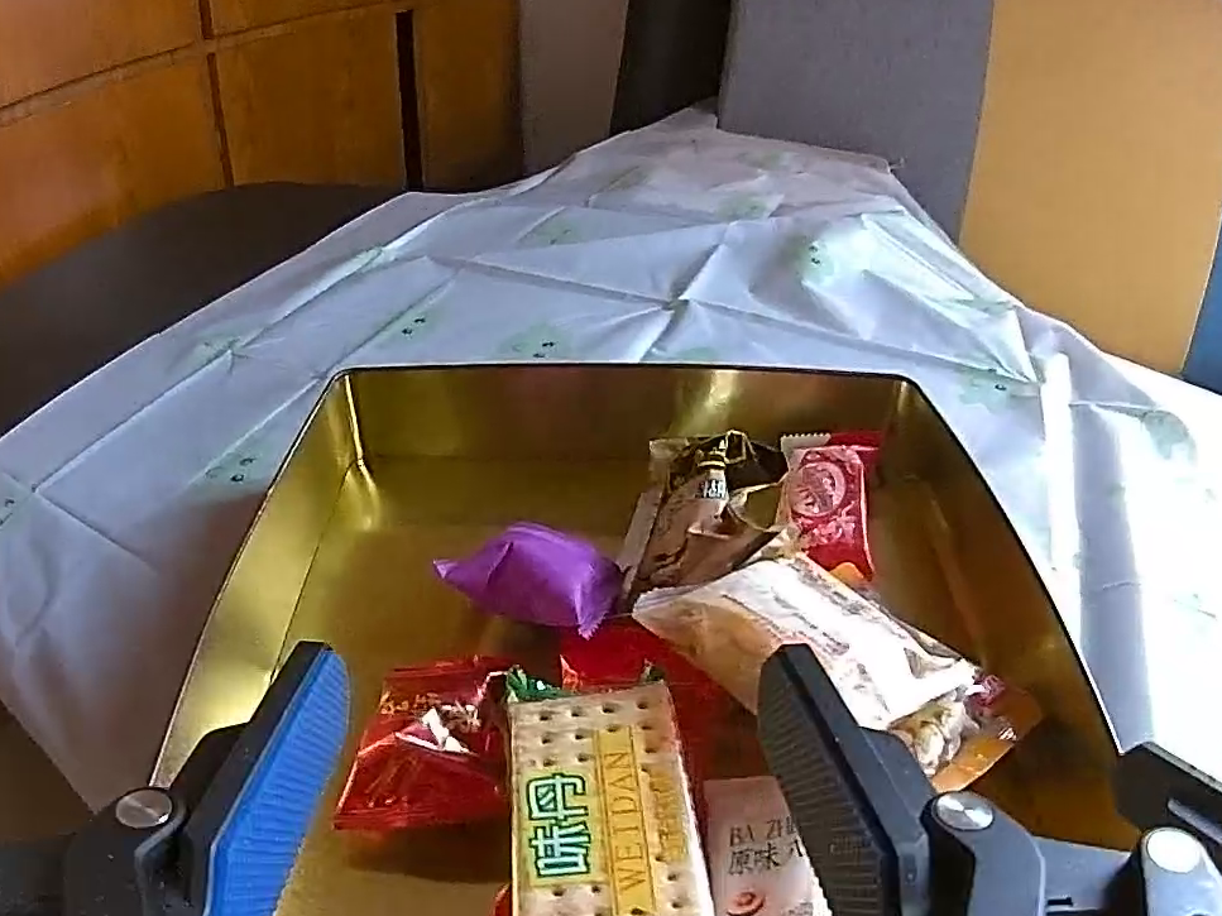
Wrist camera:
The estimated width of the purple snack packet is 34 millimeters.
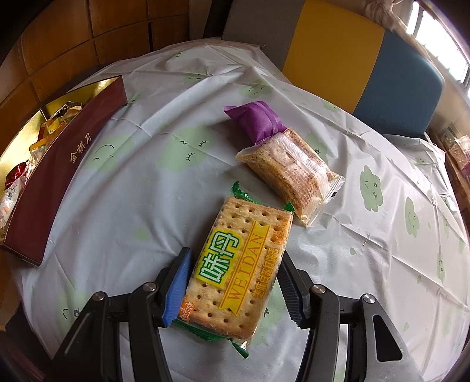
The estimated width of the rectangular cracker pack seen at (232, 280) is 46 millimeters.
